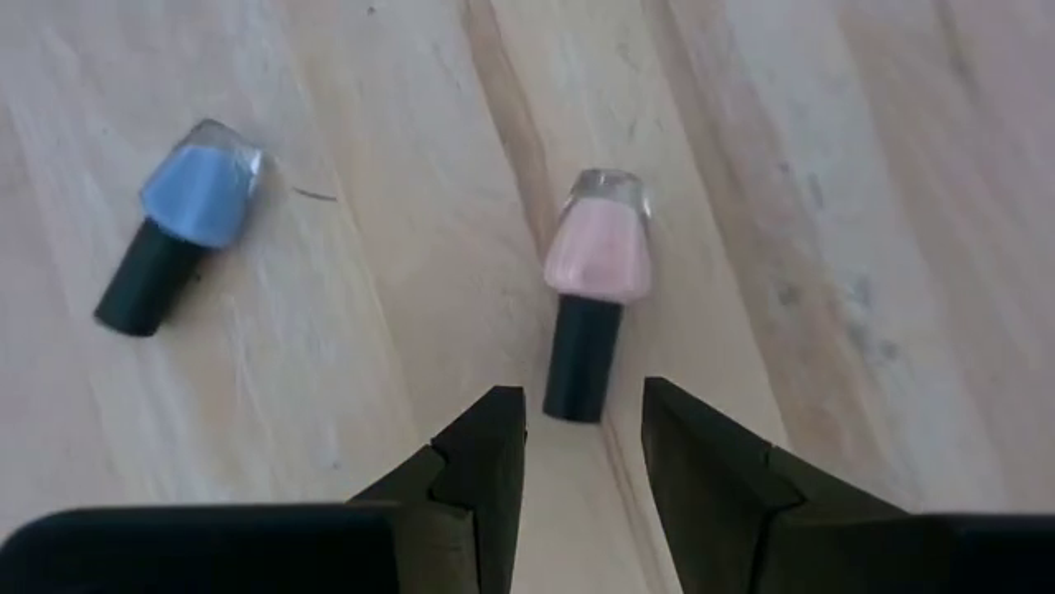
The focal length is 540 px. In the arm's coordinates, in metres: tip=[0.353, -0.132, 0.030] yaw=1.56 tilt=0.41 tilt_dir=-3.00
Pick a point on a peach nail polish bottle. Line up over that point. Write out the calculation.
Peach nail polish bottle: at (589, 296)
Spot straight below the gripper: (579, 383)
Error right in the image: about 0.003 m
Error up in the image: about 0.022 m
Image right, in the arm's axes = (cos(yaw), sin(yaw)) = (cos(1.56), sin(1.56)) = (0.011, 1.000)
Image up, in the arm's axes = (-sin(yaw), cos(yaw)) = (-1.000, 0.011)
Move = error right * image right + error up * image up = 0.003 * (0.011, 1.000) + 0.022 * (-1.000, 0.011) = (-0.022, 0.003) m
New position = tip + move = (0.353, -0.132) + (-0.022, 0.003) = (0.331, -0.129) m
Length of the move = sqrt((-0.022)^2 + 0.003^2) = 0.022 m
Lined up already (within 0.02 m)? 0.022 >= 0.02, so no
